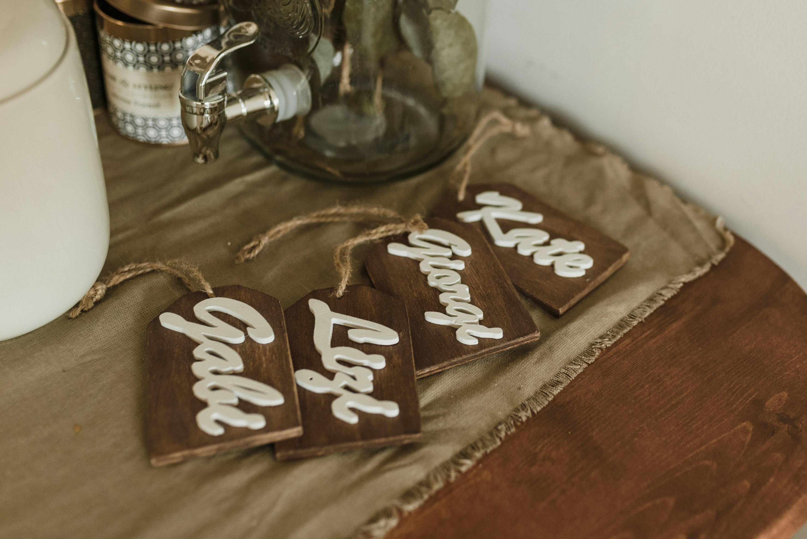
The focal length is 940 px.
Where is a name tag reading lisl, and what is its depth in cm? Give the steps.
Position in the image: (352, 372)
Edges: (350, 287), (353, 448)
Size in pixels = sqrt((353 - 350)**2 + (448 - 287)**2) = 161 px
Real size ~ 7.8 cm
Depth = focal length * real size / size in pixels = 940 * 7.8 / 161 = 45.5 cm
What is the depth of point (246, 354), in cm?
45.4
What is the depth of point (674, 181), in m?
0.61
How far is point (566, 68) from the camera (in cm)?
63.1
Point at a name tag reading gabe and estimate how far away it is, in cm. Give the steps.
Position in the image: (219, 375)
Edges: (196, 456), (244, 288)
Size in pixels = sqrt((244 - 196)**2 + (456 - 288)**2) = 175 px
Real size ~ 8.3 cm
Depth = focal length * real size / size in pixels = 940 * 8.3 / 175 = 44.6 cm
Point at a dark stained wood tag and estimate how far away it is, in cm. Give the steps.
Position in the image: (538, 243)
Edges: (446, 193), (603, 280)
Size in pixels = sqrt((603 - 446)**2 + (280 - 193)**2) = 179 px
Real size ~ 10.3 cm
Depth = focal length * real size / size in pixels = 940 * 10.3 / 179 = 54.1 cm
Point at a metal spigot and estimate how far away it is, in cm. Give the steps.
Position in the image: (237, 104)
Edges: (182, 111), (302, 72)
Size in pixels = sqrt((302 - 182)**2 + (111 - 72)**2) = 126 px
Real size ~ 6.9 cm
Depth = focal length * real size / size in pixels = 940 * 6.9 / 126 = 51.5 cm
